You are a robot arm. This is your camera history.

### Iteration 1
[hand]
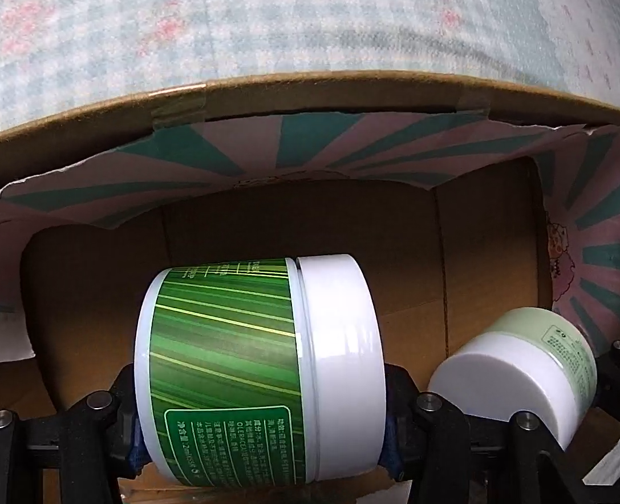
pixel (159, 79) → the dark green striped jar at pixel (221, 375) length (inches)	5.2
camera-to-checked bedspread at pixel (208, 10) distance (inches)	5.4
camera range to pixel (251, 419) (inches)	2.8
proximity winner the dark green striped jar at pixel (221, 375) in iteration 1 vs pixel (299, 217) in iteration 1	dark green striped jar at pixel (221, 375) in iteration 1
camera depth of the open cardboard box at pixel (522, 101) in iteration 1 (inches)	3.0

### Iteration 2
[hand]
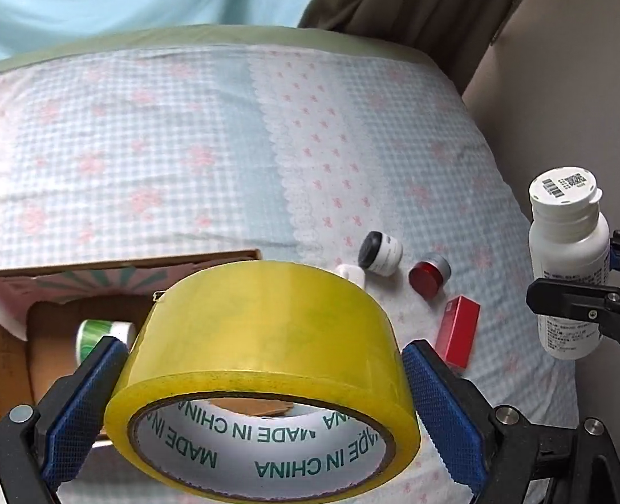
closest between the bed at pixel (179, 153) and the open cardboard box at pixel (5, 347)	open cardboard box

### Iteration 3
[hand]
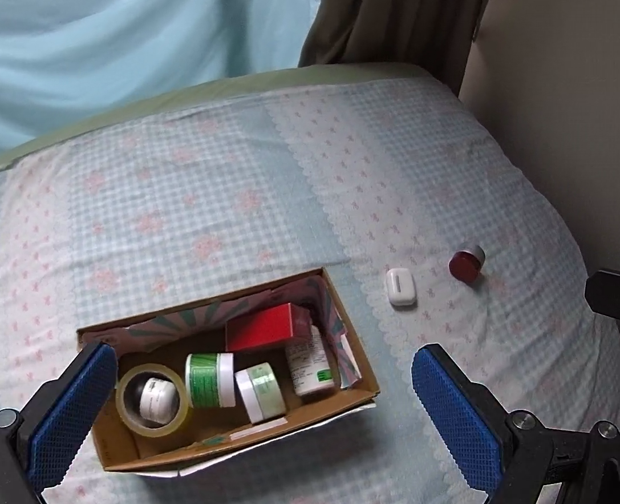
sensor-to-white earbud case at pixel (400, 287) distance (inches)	19.9
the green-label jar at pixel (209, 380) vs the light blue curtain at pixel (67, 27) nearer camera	green-label jar
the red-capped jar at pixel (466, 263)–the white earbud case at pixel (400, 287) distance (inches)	4.6

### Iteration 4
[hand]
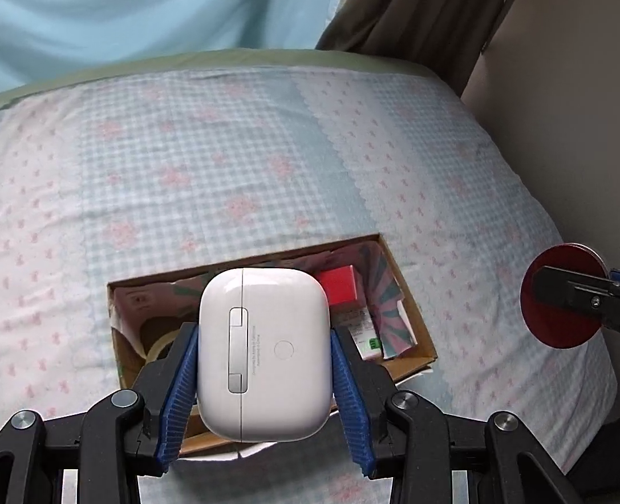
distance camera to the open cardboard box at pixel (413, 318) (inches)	15.1
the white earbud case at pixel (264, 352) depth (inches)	3.7
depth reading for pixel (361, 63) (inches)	30.3
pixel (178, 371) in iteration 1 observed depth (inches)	2.8
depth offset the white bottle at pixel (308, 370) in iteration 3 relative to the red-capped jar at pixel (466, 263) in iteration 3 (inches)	-4.3
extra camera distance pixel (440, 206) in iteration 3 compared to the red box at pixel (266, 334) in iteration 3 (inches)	8.2
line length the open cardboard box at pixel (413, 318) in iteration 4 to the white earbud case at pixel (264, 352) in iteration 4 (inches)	12.7
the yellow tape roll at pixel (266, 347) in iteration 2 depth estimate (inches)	3.1
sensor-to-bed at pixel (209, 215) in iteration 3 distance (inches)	21.3
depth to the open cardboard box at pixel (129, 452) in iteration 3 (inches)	13.1
